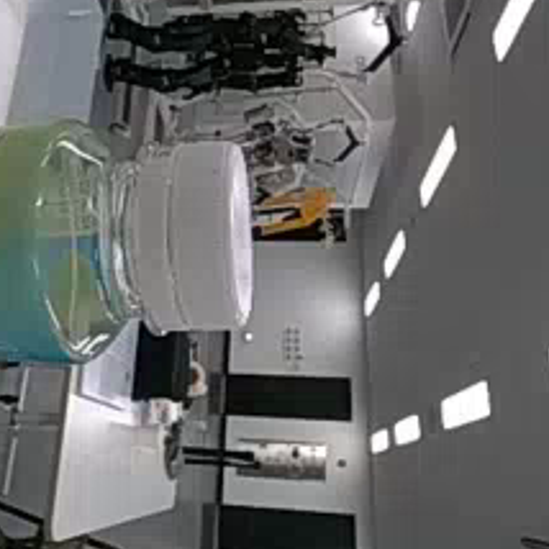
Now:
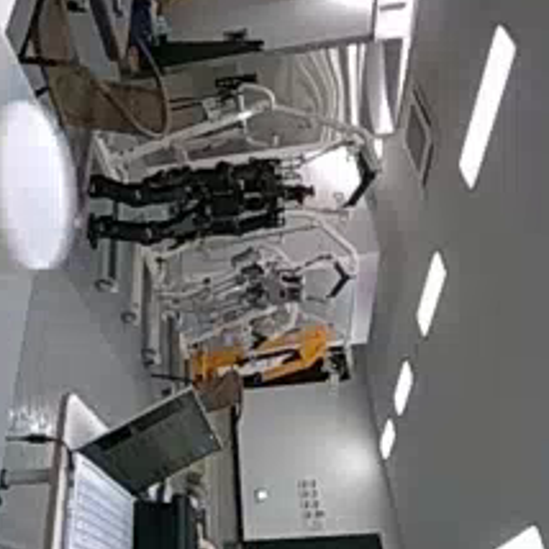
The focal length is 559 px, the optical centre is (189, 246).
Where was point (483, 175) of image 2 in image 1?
[515, 49]
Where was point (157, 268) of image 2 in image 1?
[170, 115]
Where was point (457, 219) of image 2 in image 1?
[480, 94]
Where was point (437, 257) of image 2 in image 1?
[450, 132]
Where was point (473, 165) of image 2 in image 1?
[507, 38]
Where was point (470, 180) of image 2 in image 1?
[501, 53]
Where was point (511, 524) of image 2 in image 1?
[466, 378]
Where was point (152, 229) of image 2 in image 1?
[169, 77]
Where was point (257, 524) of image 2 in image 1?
[242, 361]
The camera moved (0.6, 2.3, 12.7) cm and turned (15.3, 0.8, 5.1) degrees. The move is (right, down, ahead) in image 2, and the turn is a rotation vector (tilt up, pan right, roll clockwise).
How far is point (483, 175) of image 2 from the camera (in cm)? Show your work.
In image 1: (515, 49)
Lens distortion: small
With the camera's turn undone = (515, 49) rotated by (-15.3, -0.8, -5.1) degrees = (474, 181)
Disparity in x = 474 − 483 = -9 px, too small to triangulate
Depth ≈ 395.5 cm
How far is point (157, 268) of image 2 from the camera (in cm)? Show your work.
In image 1: (170, 115)
Lens distortion: small
With the camera's turn undone = (170, 115) rotated by (-15.3, -0.8, -5.1) degrees = (158, 269)
Disparity in x = 158 − 157 = 1 px, too small to triangulate
Depth ≈ 480.4 cm
